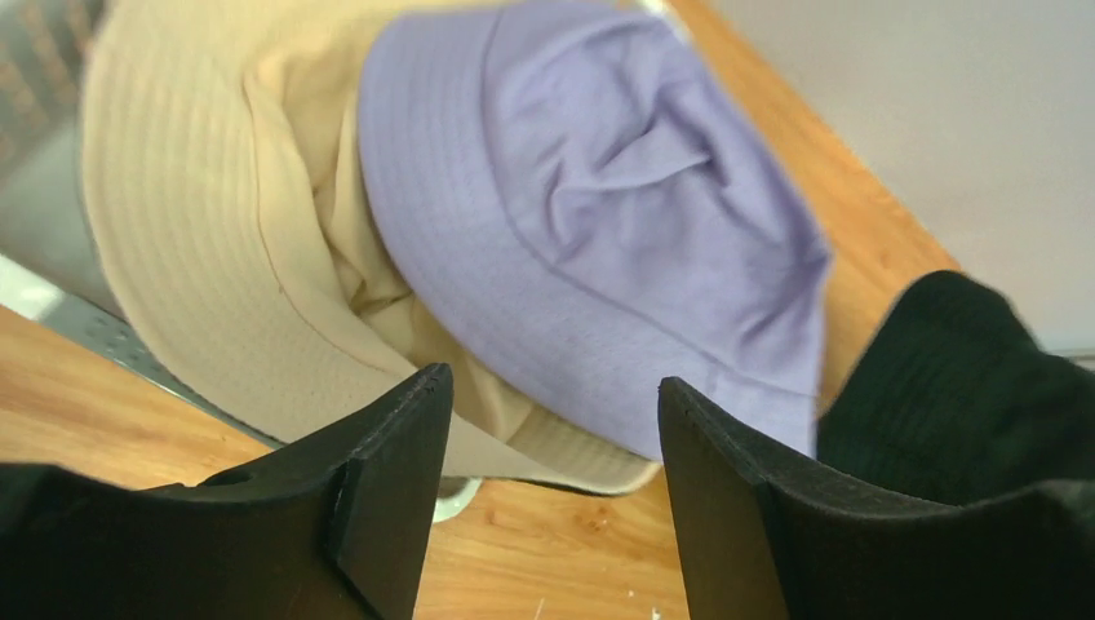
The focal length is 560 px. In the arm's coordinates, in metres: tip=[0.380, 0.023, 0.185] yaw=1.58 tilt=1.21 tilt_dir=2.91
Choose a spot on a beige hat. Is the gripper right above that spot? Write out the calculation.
Beige hat: at (271, 306)
Going straight down, the gripper lands at: (385, 421)
Gap right in the image ≈ -0.065 m
Gap up in the image ≈ 0.032 m
Image right, in the arm's axes = (cos(yaw), sin(yaw)) = (cos(1.58), sin(1.58)) = (-0.009, 1.000)
Image up, in the arm's axes = (-sin(yaw), cos(yaw)) = (-1.000, -0.009)
Move = gap right × image right + gap up × image up = -0.065 × (-0.009, 1.000) + 0.032 × (-1.000, -0.009) = (-0.031, -0.065) m
Target = tip + move = (0.380, 0.023) + (-0.031, -0.065) = (0.349, -0.042) m
Length of the move = √((-0.031)² + (-0.065)²) = 0.072 m
Lined up (within 0.02 m)? 0.072 ≥ 0.02, so no
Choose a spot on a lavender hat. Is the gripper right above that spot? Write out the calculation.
Lavender hat: at (598, 226)
Going straight down, the gripper lands at: (385, 421)
Gap right in the image ≈ 0.053 m
Gap up in the image ≈ 0.080 m
Image right, in the arm's axes = (cos(yaw), sin(yaw)) = (cos(1.58), sin(1.58)) = (-0.009, 1.000)
Image up, in the arm's axes = (-sin(yaw), cos(yaw)) = (-1.000, -0.009)
Move = gap right × image right + gap up × image up = 0.053 × (-0.009, 1.000) + 0.080 × (-1.000, -0.009) = (-0.080, 0.052) m
Target = tip + move = (0.380, 0.023) + (-0.080, 0.052) = (0.300, 0.075) m
Length of the move = √((-0.080)² + 0.052²) = 0.095 m
Lined up (within 0.02 m)? 0.095 ≥ 0.02, so no
